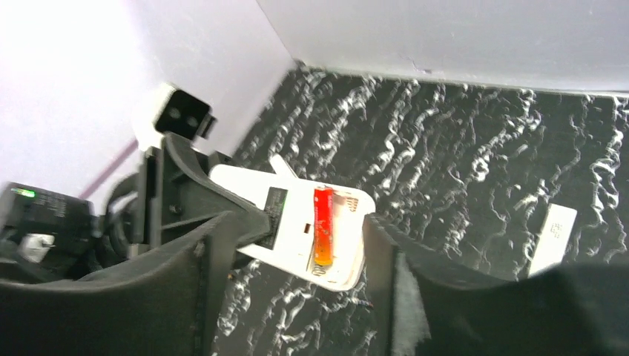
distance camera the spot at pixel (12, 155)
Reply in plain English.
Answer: The distance between the camera and the spot at pixel (12, 155) comes out to 20.4 in.
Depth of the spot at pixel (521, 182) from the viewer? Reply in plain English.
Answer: The picture puts the spot at pixel (521, 182) at a depth of 19.7 in.
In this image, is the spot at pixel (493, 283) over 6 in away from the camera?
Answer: no
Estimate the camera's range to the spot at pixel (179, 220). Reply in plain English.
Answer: Measured from the camera, the spot at pixel (179, 220) is 8.8 in away.
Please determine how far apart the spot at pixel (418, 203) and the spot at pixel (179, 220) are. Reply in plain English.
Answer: The direct distance between the spot at pixel (418, 203) and the spot at pixel (179, 220) works out to 16.9 in.
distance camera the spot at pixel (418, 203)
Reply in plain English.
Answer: From the lens, the spot at pixel (418, 203) is about 21.8 in away.
